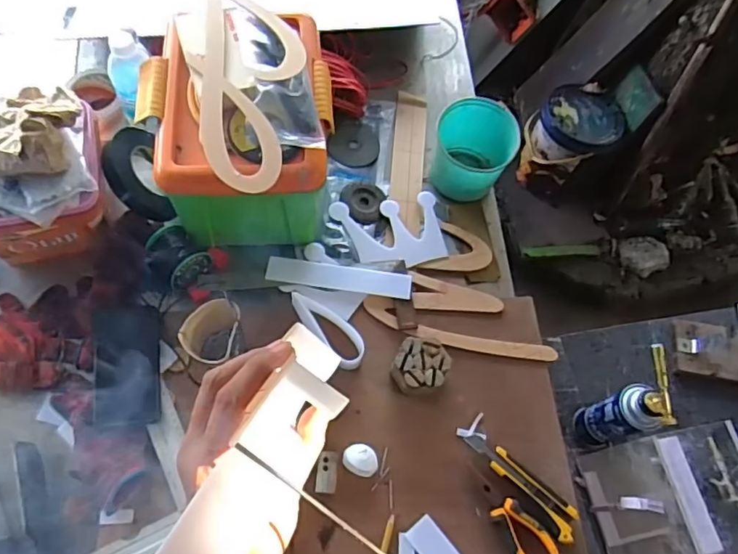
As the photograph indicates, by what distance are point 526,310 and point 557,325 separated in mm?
869

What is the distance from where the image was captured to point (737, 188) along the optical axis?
1.73 meters

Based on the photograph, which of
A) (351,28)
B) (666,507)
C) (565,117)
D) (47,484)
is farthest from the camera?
(565,117)

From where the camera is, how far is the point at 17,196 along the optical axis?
27.90 inches

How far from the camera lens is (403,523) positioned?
2.213 feet

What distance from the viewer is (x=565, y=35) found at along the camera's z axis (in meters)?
1.81

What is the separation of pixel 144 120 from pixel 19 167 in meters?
0.17

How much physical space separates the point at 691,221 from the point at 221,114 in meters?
1.51

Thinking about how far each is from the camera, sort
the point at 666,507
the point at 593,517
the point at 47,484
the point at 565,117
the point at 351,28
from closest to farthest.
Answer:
the point at 47,484, the point at 666,507, the point at 593,517, the point at 351,28, the point at 565,117

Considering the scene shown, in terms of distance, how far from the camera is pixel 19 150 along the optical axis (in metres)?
0.68

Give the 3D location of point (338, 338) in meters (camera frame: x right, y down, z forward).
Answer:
(-0.041, 0.085, 0.743)

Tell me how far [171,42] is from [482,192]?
495 mm

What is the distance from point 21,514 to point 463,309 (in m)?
0.62

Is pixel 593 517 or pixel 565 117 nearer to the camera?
pixel 593 517

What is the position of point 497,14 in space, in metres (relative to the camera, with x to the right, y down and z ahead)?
(0.375, -0.762, 1.699)

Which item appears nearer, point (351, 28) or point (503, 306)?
point (503, 306)

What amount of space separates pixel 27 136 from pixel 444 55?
69.9 cm

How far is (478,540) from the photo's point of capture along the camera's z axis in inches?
26.51

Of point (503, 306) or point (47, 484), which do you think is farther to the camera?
point (503, 306)

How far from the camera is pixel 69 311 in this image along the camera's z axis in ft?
2.50

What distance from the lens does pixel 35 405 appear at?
710mm

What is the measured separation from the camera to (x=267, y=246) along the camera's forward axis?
839 mm

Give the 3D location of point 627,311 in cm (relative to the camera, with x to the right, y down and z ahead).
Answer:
(71.8, 9.9, 156.9)
